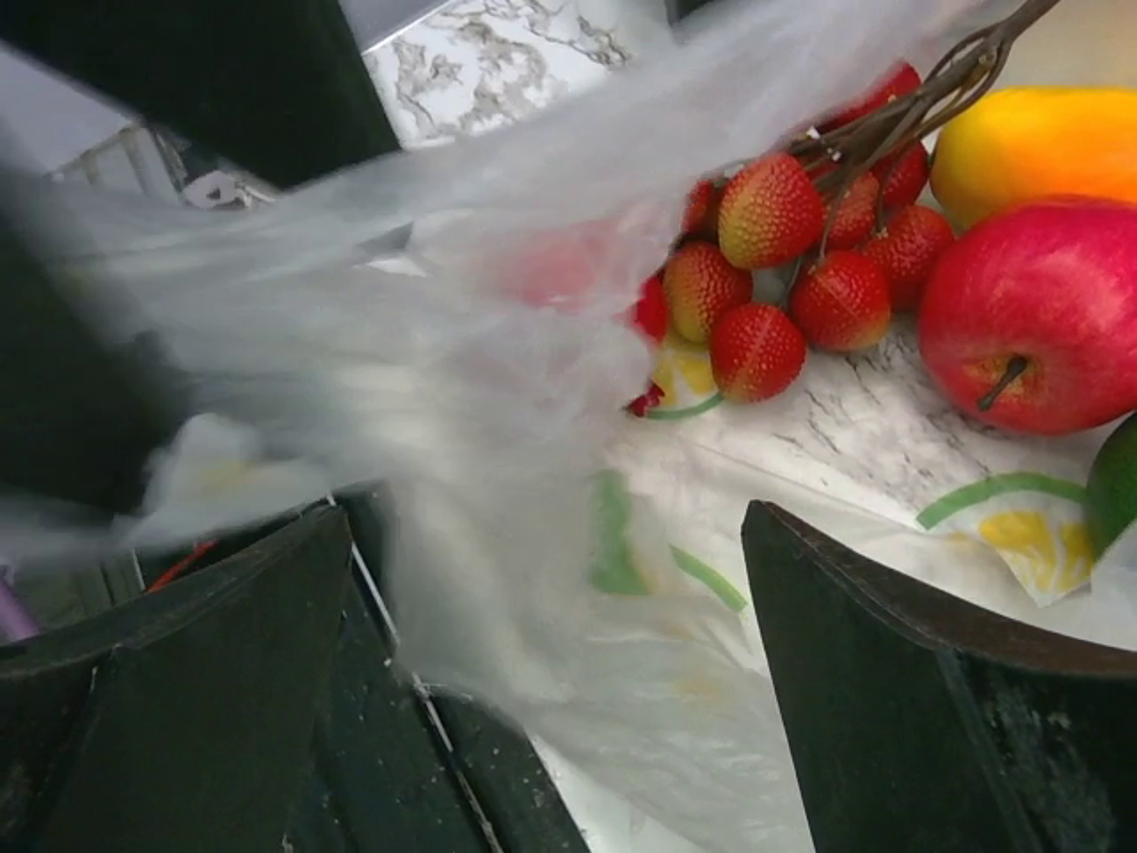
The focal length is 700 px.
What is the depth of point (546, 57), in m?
0.40
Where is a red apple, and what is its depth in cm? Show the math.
Location: (1027, 310)
Edges: (1027, 205), (1027, 432)
Span in pixels = 432 - 205 = 227 px
True span ≈ 7.4 cm
Depth = focal length · true span / span in pixels = 700 · 7.4 / 227 = 22.8 cm
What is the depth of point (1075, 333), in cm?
20.2
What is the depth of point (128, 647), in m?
0.08
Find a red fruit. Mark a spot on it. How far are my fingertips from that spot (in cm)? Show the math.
Where the fingertips would meet: pixel (544, 522), depth ≈ 14.9 cm
Red fruit: pixel (755, 342), depth ≈ 25.9 cm
Ahead = object depth - fingertip depth = 25.9 - 14.9 = 11.0 cm
Right of the fingertips ≈ 7.4 cm
Down from the fingertips ≈ -5.2 cm
Total distance = √(ahead² + right² + down²) = √(11.0² + 7.4² + (-5.2)²) = 14.2 cm
